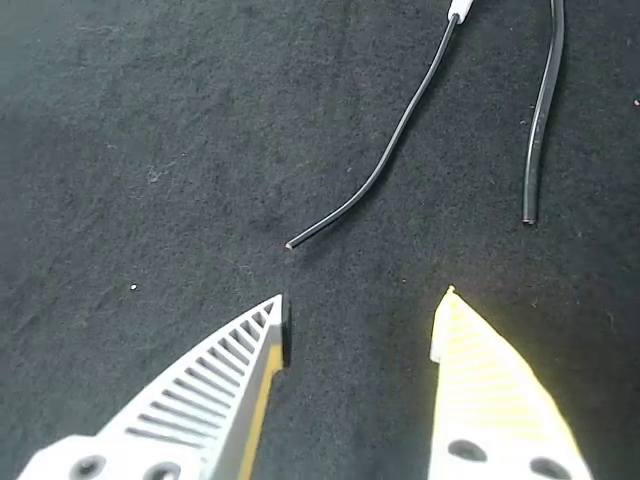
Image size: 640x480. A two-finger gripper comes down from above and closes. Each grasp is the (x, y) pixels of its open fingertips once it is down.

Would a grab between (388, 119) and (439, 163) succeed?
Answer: No

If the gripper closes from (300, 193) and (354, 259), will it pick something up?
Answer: Yes

